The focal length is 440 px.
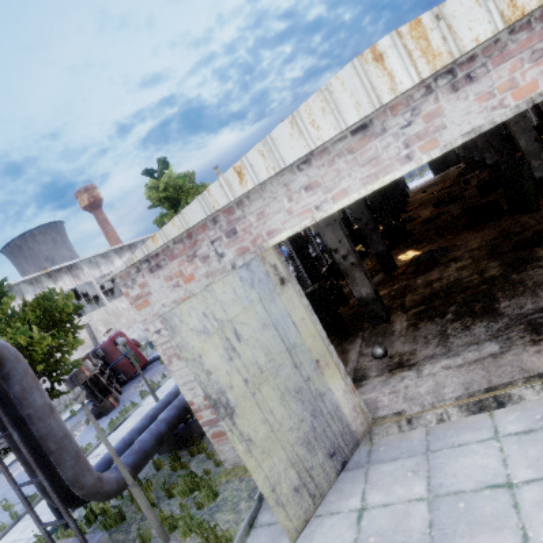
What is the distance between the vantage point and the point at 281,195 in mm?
7652

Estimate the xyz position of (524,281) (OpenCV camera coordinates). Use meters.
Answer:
(6.07, 0.28, 11.43)

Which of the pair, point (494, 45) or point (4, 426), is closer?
point (494, 45)

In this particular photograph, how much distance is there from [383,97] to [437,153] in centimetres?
114

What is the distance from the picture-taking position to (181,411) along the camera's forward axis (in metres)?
11.7

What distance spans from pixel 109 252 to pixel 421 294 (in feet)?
111

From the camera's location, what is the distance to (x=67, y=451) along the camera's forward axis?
27.1ft

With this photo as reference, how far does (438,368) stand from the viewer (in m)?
9.24

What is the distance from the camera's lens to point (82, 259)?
3689 centimetres

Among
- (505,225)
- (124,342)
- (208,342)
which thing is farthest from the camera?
(505,225)

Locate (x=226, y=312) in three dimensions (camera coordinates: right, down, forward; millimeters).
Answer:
(-718, 638, 6646)

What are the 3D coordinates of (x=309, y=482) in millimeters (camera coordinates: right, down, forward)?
(572, 3312, 6737)

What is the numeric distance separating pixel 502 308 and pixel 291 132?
6.69 metres

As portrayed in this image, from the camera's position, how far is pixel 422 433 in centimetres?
755

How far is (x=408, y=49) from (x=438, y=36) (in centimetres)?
37

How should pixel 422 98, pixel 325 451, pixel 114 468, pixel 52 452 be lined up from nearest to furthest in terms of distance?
pixel 422 98 < pixel 325 451 < pixel 52 452 < pixel 114 468

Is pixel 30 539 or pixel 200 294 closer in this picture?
pixel 200 294

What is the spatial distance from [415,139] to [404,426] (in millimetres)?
4813

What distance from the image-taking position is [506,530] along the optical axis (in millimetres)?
5101

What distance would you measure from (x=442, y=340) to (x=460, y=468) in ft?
14.3

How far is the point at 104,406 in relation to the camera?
20.9 meters

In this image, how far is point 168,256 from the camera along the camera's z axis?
28.2ft

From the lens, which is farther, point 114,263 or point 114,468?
point 114,263
